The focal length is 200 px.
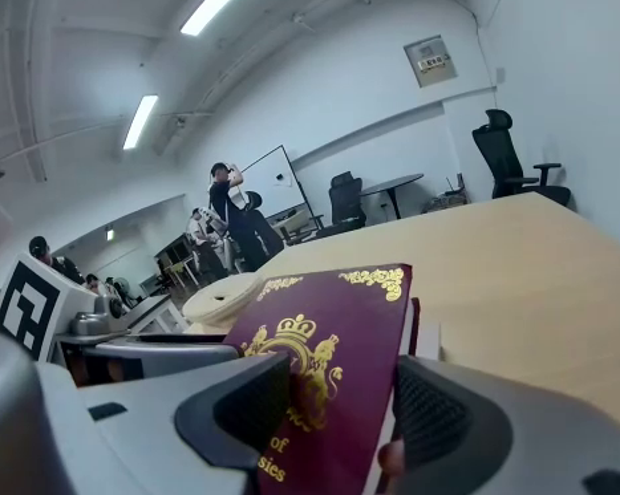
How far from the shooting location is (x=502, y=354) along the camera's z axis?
0.410 feet

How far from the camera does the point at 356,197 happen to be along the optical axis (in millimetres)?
2420

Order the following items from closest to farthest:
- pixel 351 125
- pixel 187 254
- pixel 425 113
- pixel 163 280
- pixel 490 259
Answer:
1. pixel 490 259
2. pixel 425 113
3. pixel 351 125
4. pixel 187 254
5. pixel 163 280

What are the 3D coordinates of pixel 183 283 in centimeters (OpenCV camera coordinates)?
(-366.9, 98.6, 537.0)

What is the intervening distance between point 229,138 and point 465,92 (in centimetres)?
348.9

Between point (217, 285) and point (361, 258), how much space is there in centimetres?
36.7

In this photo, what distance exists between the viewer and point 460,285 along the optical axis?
0.798 ft

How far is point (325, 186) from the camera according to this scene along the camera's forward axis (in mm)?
2858

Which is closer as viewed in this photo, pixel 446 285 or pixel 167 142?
pixel 446 285

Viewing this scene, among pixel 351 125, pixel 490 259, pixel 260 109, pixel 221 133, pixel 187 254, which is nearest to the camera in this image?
pixel 490 259

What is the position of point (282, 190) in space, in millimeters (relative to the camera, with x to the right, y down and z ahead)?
(-423, -851, 2957)

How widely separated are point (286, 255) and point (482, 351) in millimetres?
737

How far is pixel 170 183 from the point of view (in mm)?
3939

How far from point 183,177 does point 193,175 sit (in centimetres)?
36.7

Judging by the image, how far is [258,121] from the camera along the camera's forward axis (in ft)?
9.226

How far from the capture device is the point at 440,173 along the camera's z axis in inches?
79.95

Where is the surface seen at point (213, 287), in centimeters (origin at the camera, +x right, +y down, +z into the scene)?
(-24.1, 9.6, 47.4)

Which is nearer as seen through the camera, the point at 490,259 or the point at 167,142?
the point at 490,259

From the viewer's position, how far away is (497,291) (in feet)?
0.640

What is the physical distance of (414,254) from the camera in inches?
15.40

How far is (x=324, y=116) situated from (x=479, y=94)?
186.1cm

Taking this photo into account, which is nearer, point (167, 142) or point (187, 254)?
point (167, 142)

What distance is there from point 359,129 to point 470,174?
4.734 ft
